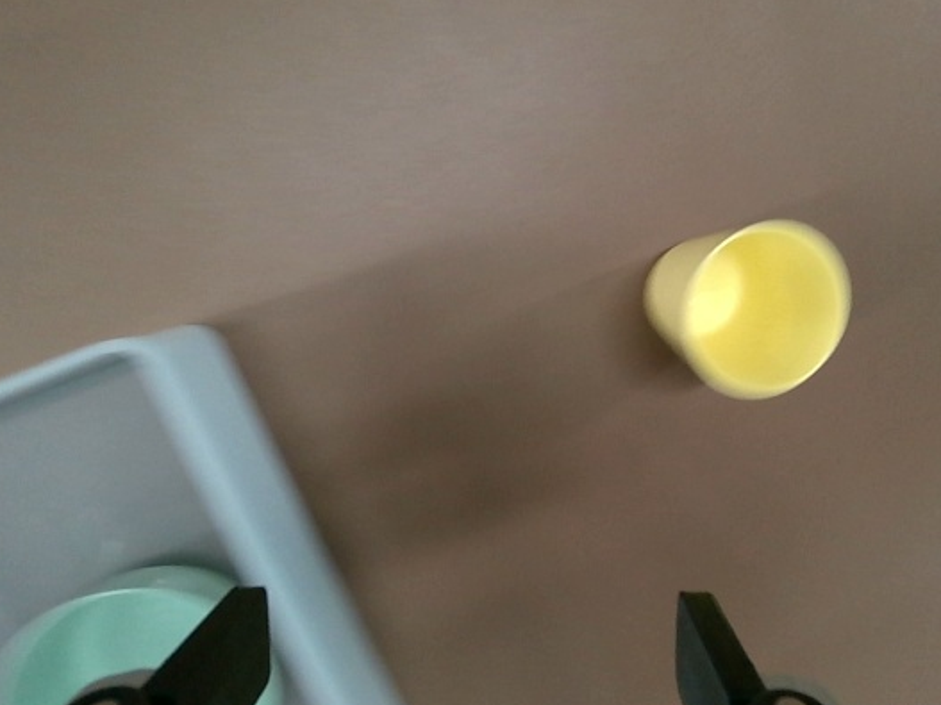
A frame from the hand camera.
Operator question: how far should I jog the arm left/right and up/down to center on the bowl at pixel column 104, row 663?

That's 20.9 centimetres to the left and 12.5 centimetres down.

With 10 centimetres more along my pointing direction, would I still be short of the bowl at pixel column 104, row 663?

Yes

